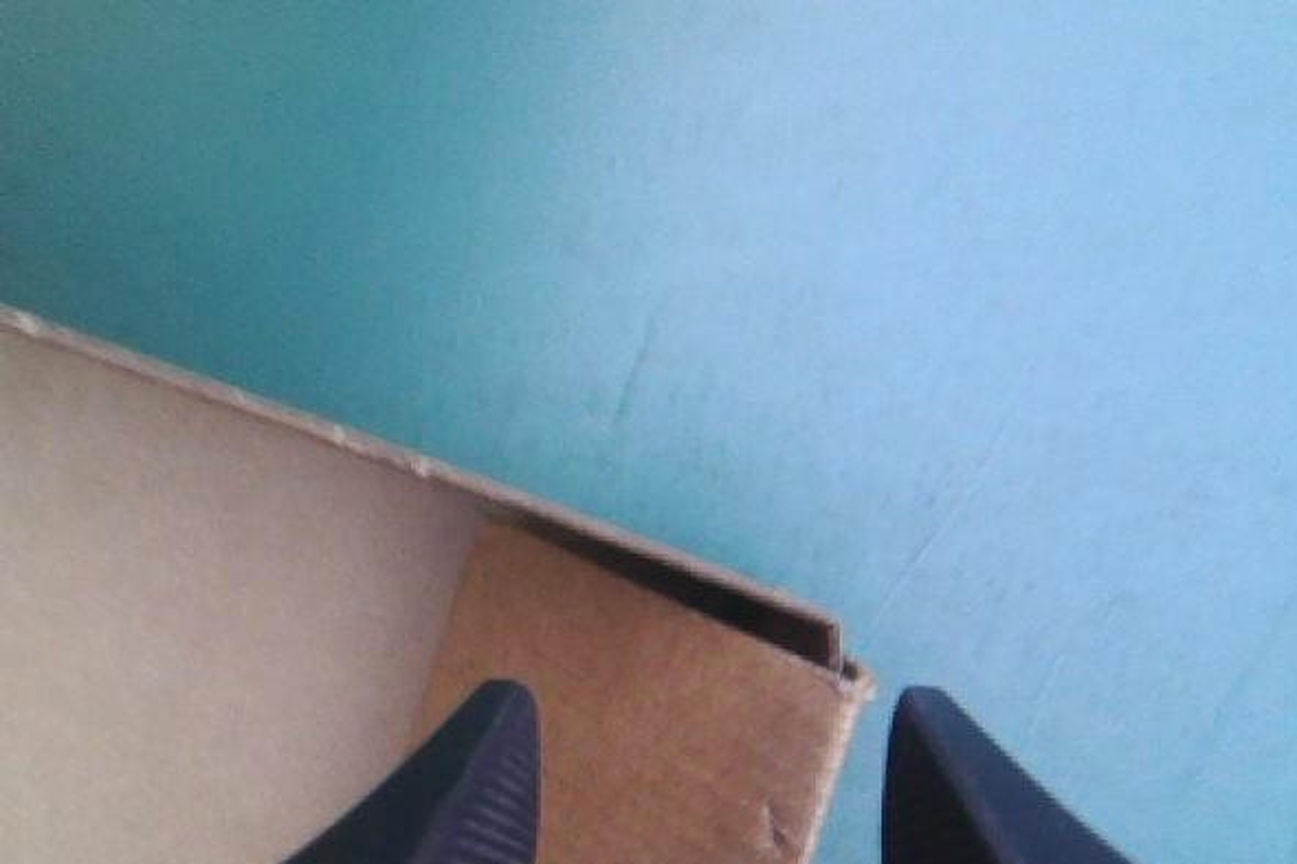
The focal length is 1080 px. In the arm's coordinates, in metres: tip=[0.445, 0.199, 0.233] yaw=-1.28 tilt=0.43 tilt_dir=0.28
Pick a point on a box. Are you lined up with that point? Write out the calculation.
Box: pixel (256, 594)
Spot straight below the gripper: (705, 694)
Gap right in the image ~ -0.109 m
Gap up in the image ~ 0.011 m
Image right, in the arm's axes = (cos(yaw), sin(yaw)) = (cos(-1.28), sin(-1.28)) = (0.287, -0.958)
Image up, in the arm's axes = (-sin(yaw), cos(yaw)) = (0.958, 0.287)
Move = gap right * image right + gap up * image up = -0.109 * (0.287, -0.958) + 0.011 * (0.958, 0.287) = (-0.021, 0.108) m
New position = tip + move = (0.445, 0.199) + (-0.021, 0.108) = (0.424, 0.307) m
Distance to move = sqrt((-0.021)**2 + 0.108**2) = 0.110 m
Lined up (within 0.02 m)? 0.110 >= 0.02, so no
